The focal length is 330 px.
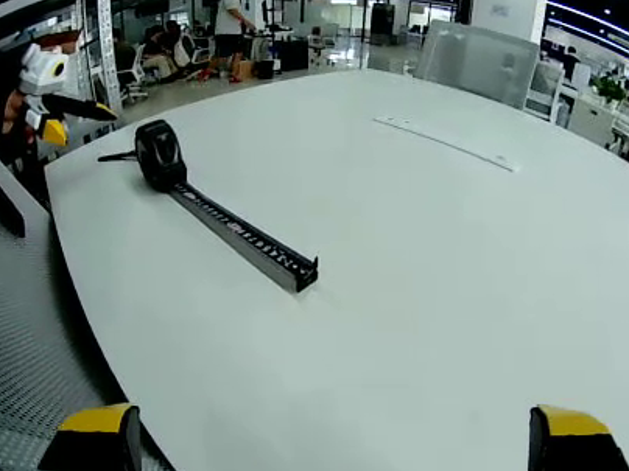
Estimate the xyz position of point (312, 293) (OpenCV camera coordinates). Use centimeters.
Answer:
(-0.2, 4.8, 27.2)

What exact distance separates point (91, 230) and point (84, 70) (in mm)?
1516

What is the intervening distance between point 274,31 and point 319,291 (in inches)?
212.76

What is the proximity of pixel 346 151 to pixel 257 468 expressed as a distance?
0.45m

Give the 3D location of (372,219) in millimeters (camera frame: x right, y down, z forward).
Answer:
(64, -17, 356)

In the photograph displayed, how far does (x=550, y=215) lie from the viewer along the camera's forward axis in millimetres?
387

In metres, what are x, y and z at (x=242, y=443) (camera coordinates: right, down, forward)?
(-0.046, 0.127, 0.170)

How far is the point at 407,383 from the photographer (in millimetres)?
205

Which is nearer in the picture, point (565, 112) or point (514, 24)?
point (565, 112)

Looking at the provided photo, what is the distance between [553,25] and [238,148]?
6712 millimetres

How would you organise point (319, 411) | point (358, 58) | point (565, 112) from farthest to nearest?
point (358, 58) > point (565, 112) > point (319, 411)

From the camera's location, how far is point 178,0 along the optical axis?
468.4 cm

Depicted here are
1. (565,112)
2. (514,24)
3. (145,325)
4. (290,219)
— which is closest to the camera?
(145,325)

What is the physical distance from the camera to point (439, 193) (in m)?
0.41

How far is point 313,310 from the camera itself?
0.26 metres

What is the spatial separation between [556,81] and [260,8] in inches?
197.78

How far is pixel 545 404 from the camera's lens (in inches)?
6.98

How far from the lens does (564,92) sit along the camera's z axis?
2.17 m

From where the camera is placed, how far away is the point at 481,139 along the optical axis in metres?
0.61

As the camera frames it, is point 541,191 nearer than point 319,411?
No

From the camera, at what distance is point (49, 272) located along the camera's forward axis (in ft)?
0.95

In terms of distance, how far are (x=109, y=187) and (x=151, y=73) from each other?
5094 mm

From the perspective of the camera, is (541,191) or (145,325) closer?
(145,325)
